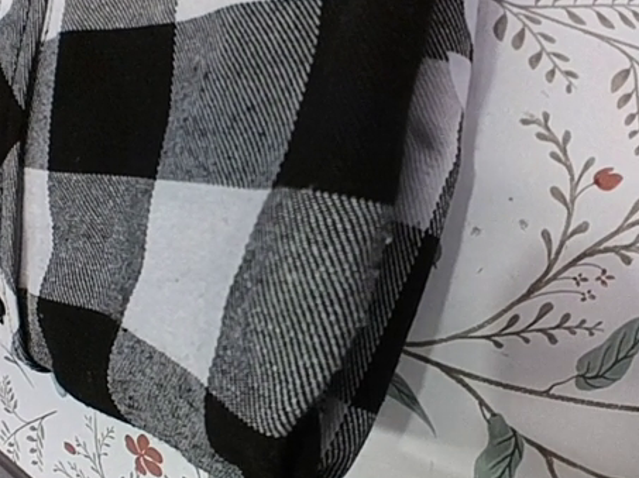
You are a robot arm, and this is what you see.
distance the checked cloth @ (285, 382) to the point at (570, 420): 75 mm
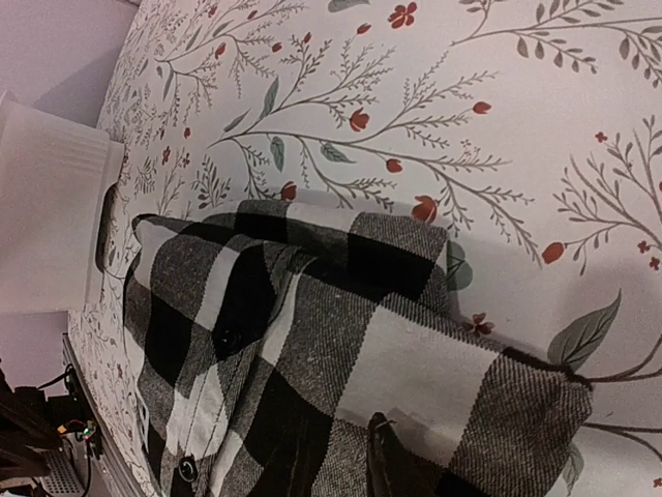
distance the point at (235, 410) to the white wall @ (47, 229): 348 mm
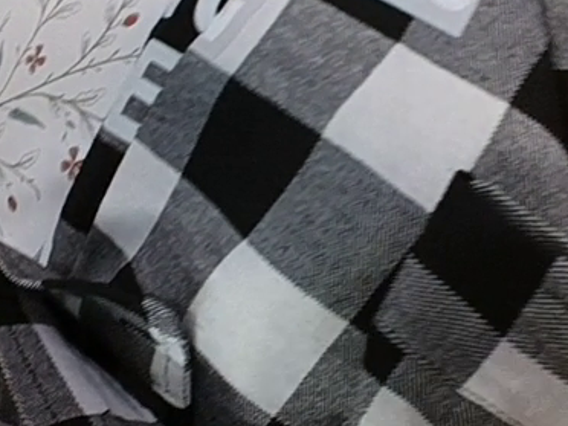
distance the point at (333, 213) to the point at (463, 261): 38 mm
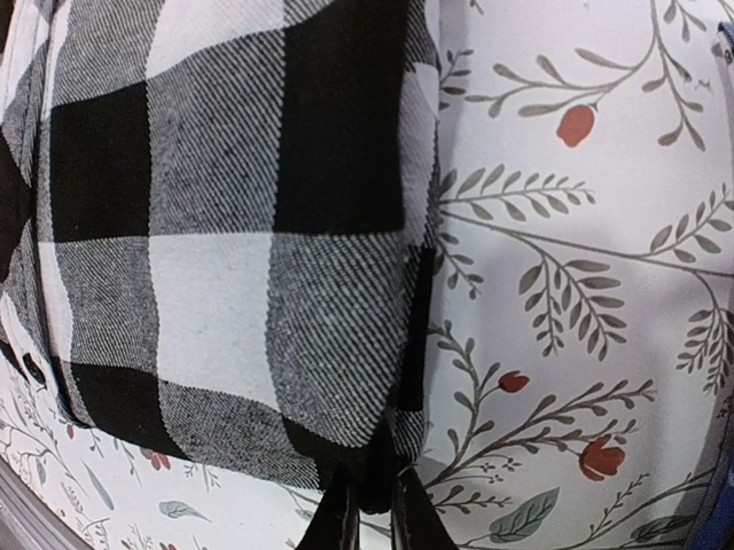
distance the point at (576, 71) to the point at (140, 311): 118 mm
